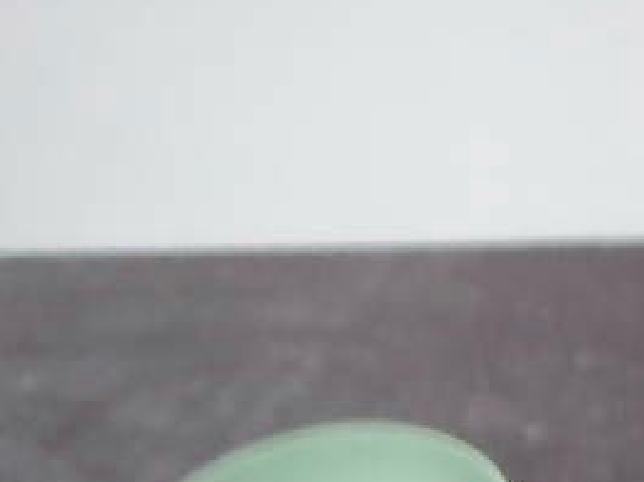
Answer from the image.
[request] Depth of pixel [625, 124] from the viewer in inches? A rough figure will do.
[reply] 30 in
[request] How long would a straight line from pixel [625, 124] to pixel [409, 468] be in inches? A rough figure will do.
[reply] 17 in
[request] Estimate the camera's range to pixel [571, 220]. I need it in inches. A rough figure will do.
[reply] 32 in
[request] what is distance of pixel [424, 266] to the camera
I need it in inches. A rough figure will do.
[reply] 32 in
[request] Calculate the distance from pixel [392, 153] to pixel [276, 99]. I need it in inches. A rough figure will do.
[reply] 4 in
